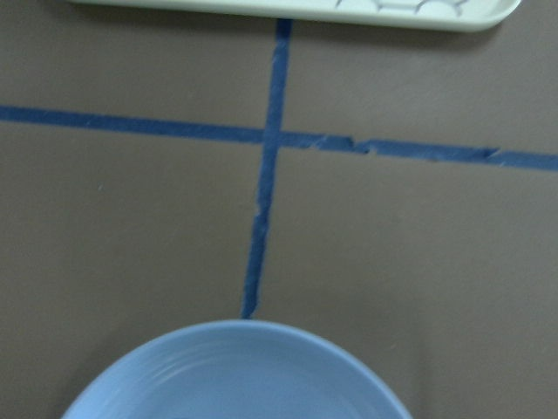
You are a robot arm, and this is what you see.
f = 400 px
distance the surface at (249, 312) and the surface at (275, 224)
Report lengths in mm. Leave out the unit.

52

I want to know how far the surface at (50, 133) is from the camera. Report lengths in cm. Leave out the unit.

25

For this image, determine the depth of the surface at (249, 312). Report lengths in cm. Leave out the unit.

23

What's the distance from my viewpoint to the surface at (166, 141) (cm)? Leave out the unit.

25

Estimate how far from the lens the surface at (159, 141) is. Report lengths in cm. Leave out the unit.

25

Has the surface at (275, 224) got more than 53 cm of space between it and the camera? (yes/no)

No.

